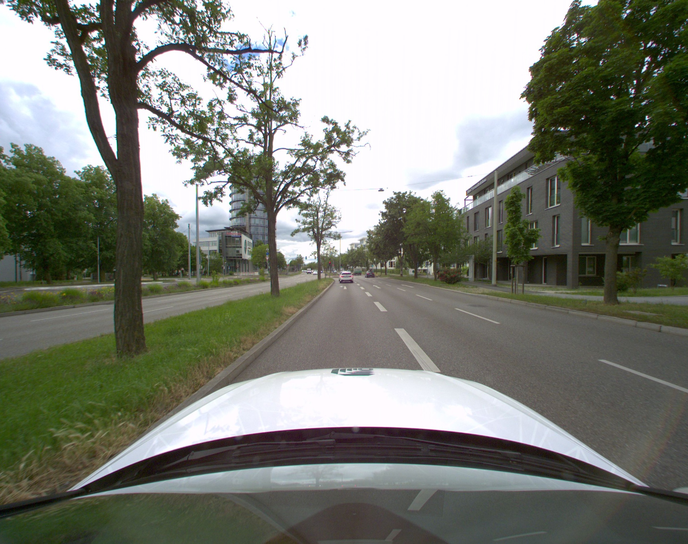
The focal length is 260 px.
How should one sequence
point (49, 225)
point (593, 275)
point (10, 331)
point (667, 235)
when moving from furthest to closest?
point (49, 225) > point (593, 275) > point (667, 235) > point (10, 331)

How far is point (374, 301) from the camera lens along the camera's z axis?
13.0 m

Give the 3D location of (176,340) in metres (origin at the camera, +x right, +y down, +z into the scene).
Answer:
(-3.31, 1.33, 4.95)

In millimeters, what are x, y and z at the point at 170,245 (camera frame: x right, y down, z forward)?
(-28963, -4077, 41797)

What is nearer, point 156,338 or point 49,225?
point 156,338

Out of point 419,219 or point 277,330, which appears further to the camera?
point 419,219

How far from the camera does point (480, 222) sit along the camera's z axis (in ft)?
119

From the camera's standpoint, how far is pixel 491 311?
940 centimetres

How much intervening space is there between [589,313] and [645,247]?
19631 millimetres

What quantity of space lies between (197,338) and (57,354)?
7.63ft

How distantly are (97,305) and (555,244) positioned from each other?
3354 cm

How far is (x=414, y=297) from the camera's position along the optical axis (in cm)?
1473

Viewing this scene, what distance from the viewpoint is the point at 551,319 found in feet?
25.4

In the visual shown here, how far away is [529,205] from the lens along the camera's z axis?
25.7 metres

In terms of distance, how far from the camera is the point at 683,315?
653 cm

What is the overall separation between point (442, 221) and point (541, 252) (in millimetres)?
9303

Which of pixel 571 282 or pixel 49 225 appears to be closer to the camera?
pixel 571 282

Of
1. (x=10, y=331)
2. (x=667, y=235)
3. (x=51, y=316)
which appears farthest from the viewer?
(x=667, y=235)

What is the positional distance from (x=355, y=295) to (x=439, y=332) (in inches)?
394

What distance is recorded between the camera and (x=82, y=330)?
293 inches

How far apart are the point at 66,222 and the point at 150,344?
42469 mm

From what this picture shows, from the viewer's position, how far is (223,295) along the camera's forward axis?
19633 mm

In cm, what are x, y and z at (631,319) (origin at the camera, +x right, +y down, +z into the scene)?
(739, 128, 675)
